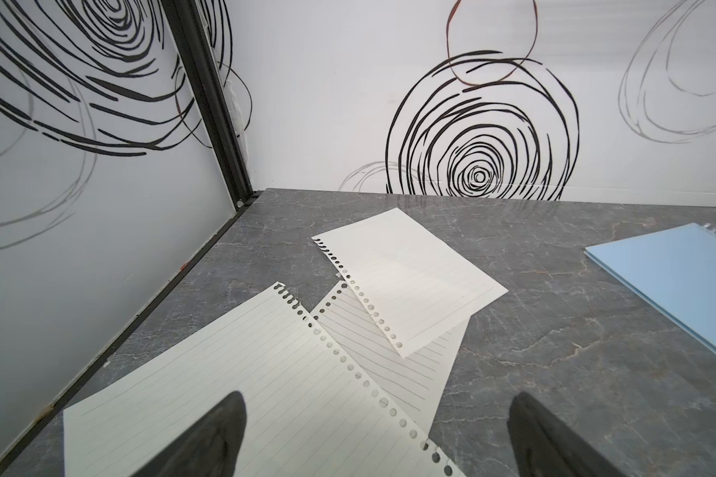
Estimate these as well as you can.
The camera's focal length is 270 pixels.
Centering the tool tip on the blue notebook calls for a sideways translation of 325 millimeters right.
The blue notebook lies ahead of the gripper tips, along the gripper axis, by 195 millimeters.
